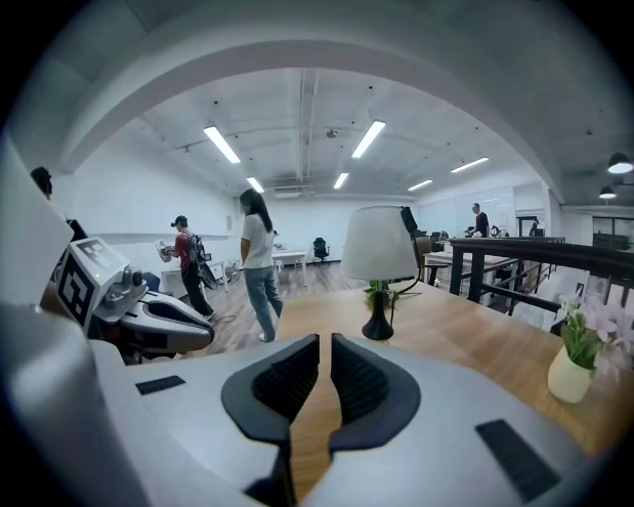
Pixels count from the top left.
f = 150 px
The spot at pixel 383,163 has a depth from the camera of 192.0in.
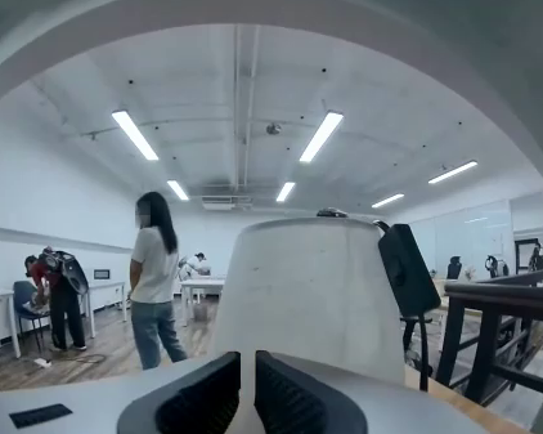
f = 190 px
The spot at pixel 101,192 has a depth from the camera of 139.3in.
